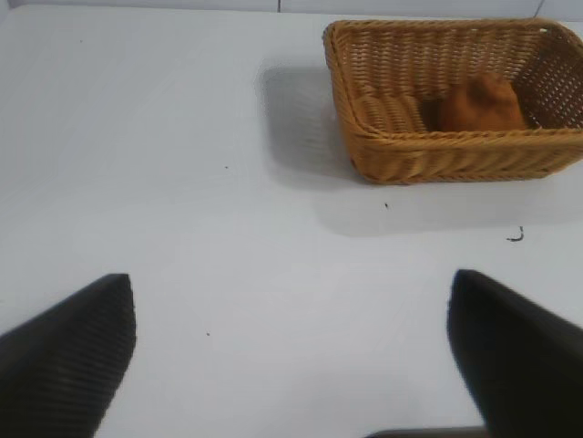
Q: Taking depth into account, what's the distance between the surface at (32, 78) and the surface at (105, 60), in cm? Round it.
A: Roughly 8cm.
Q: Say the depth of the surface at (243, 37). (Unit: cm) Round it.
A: Roughly 58cm.
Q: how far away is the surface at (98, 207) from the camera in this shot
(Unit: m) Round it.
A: Roughly 0.40m.
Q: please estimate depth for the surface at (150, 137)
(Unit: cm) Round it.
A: Roughly 45cm.
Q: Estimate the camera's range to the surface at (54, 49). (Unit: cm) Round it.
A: Roughly 53cm.
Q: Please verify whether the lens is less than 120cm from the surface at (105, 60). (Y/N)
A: Y.
